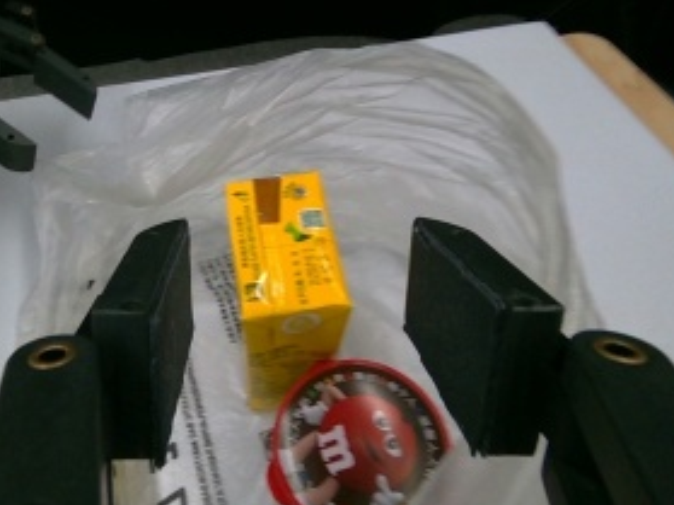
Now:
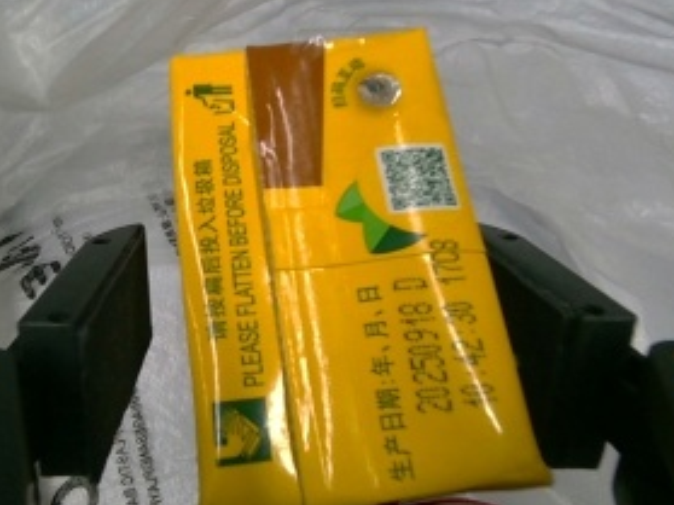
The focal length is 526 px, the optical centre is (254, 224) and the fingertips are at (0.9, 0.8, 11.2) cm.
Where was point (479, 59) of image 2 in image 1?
[363, 178]
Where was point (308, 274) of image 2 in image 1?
[274, 248]
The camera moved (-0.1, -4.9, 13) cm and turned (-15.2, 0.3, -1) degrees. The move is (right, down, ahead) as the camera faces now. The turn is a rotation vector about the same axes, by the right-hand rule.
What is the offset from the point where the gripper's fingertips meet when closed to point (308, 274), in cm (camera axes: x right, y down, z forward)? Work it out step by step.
In image 1: (274, 248)
Lens distortion: small
Corrected for the turn = (274, 248) rotated by (15.2, -0.3, 1) degrees = (272, 107)
Disparity in y = 107 - 274 = -167 px
Pixels from centre = 107 - 224 = -117 px
Depth = (focal length * move down - pixels from centre * move ahead) / disparity = (526 * (-4.9) - (-117) * 13) / (-167) = (-2577.4 - (-1521)) / (-167) = -1056.4 / (-167) = 6.3 cm
Right of the camera = (x - centre x) * depth / focal length = (308 - 254) * 6.3 / 526 = 0.6 cm
Down from the camera = (y - centre y) * depth / focal length = (274 - 224) * 6.3 / 526 = 0.6 cm
From the fingertips = (right, down, depth) - fingertips = (0.6, 0.6, 6.3) - (0.9, 0.8, 11.2) = (-0.3, -0.2, -4.9) cm
Between the fingers? maybe
